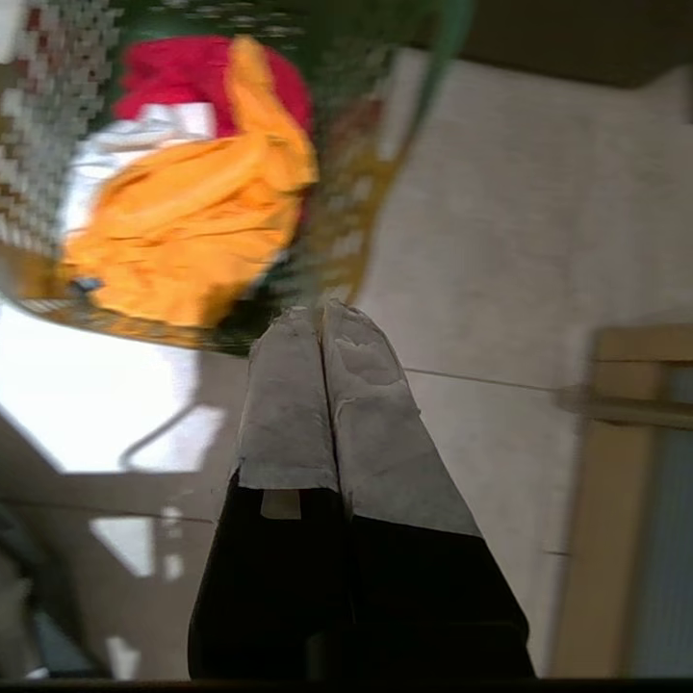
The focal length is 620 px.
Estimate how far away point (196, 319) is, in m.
0.577
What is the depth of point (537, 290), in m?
0.775
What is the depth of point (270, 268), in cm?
61.1
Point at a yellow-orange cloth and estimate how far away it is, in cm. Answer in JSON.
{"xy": [193, 218], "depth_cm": 54.9}
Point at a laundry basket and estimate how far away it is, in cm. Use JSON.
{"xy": [48, 92], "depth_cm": 48.2}
